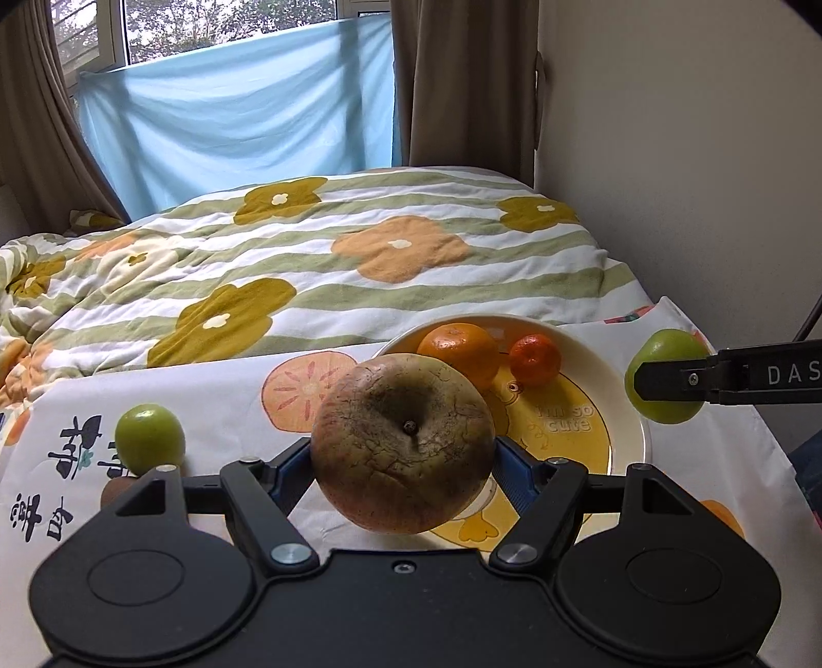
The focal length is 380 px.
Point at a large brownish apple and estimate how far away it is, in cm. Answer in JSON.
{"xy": [404, 430], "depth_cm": 12.5}
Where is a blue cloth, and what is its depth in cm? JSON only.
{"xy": [301, 100], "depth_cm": 118.6}
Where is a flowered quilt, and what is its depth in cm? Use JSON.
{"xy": [312, 263], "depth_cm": 76.7}
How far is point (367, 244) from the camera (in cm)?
81.5
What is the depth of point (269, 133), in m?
1.242
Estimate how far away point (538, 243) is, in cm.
79.7
